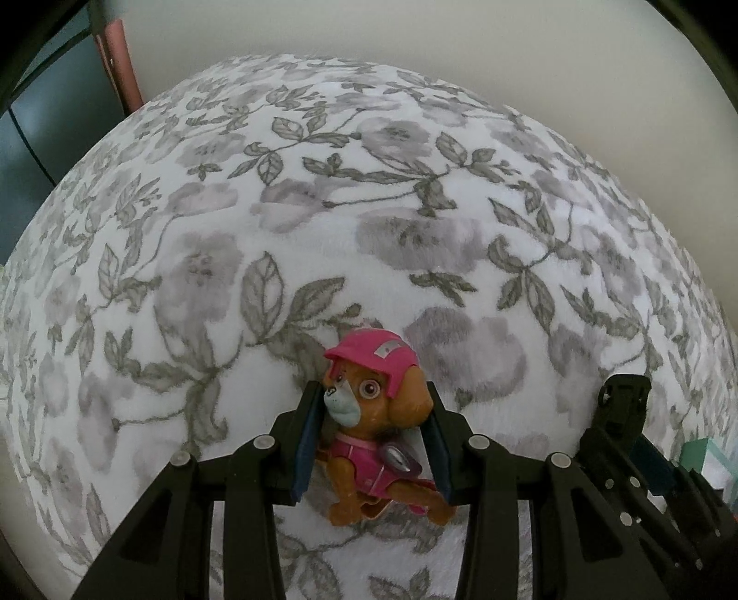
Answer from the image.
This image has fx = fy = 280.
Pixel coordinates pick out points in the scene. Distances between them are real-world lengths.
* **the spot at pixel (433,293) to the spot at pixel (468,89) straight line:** 0.33 metres
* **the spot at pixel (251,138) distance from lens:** 0.20 metres
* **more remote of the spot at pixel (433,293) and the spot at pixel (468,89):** the spot at pixel (468,89)
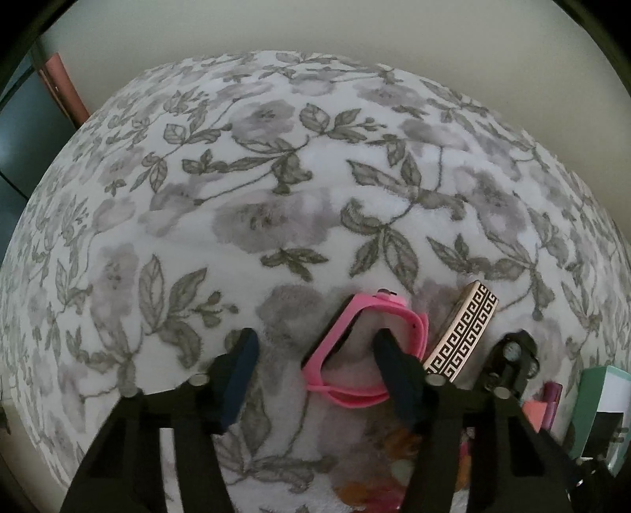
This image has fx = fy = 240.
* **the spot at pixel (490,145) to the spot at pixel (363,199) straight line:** 0.17 metres
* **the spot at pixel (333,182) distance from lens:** 0.16 metres
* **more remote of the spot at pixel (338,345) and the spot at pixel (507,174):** the spot at pixel (507,174)
